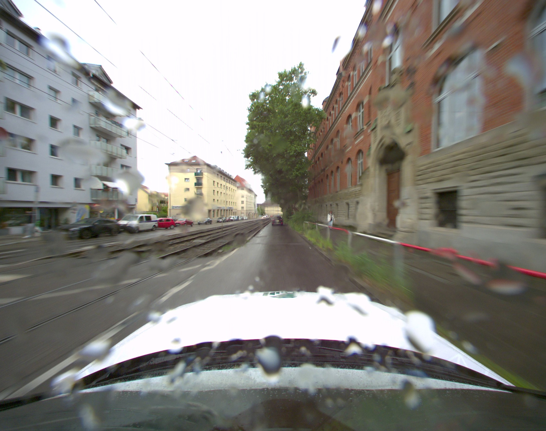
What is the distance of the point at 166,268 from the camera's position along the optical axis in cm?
621

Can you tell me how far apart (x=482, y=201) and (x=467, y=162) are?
1.29 m

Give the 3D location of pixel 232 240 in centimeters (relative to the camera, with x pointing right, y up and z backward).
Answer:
(-288, -171, -1334)

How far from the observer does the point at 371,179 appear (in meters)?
12.2

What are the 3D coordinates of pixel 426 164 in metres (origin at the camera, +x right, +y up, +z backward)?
(5.69, 1.85, -7.76)

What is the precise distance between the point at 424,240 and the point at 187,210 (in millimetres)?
57767

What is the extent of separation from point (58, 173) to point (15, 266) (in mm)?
18924

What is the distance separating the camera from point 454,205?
268 inches

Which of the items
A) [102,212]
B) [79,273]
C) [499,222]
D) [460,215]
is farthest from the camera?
[102,212]

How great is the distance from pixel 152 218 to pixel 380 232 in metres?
24.1

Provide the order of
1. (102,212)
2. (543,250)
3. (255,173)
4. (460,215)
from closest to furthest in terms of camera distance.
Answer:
(543,250)
(460,215)
(102,212)
(255,173)

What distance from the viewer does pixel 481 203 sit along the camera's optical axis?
5608mm

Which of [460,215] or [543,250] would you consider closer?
[543,250]

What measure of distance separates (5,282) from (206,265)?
4609mm

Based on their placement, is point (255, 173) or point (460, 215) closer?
point (460, 215)

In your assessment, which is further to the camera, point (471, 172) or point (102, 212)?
point (102, 212)

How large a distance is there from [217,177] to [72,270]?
6278 cm

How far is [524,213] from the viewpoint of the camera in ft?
15.1

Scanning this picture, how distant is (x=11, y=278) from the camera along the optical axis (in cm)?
537

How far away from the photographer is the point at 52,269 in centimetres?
619

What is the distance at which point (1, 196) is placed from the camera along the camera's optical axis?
15704 millimetres

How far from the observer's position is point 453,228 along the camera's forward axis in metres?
6.85

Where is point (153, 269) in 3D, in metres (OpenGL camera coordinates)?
(-3.58, -1.59, -5.94)
